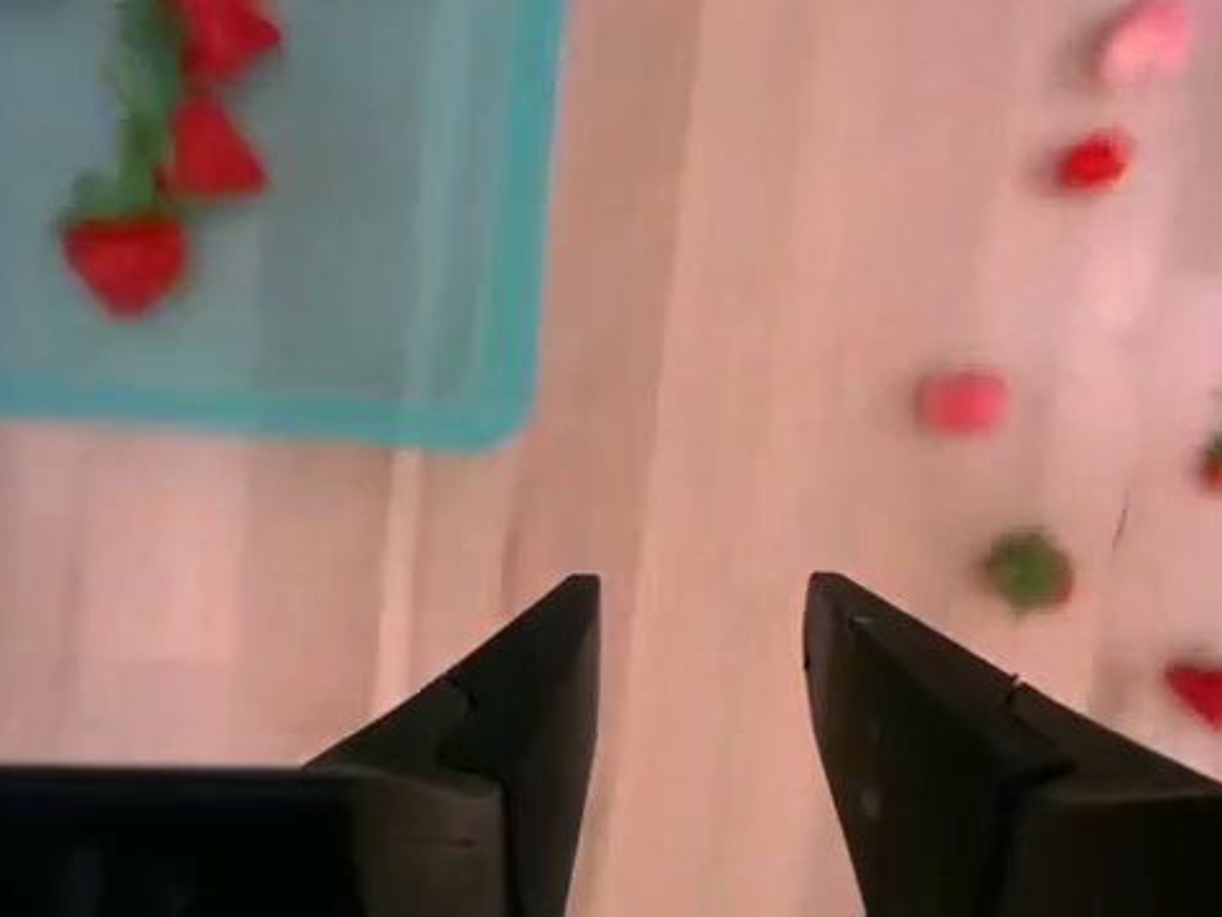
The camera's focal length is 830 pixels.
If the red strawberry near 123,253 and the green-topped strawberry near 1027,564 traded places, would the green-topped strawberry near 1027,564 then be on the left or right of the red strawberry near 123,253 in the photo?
left
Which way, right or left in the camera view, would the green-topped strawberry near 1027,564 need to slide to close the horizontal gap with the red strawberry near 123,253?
left
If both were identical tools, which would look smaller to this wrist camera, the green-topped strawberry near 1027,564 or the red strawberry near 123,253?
the green-topped strawberry
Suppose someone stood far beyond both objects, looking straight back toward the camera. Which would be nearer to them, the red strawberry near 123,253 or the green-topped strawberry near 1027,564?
the green-topped strawberry
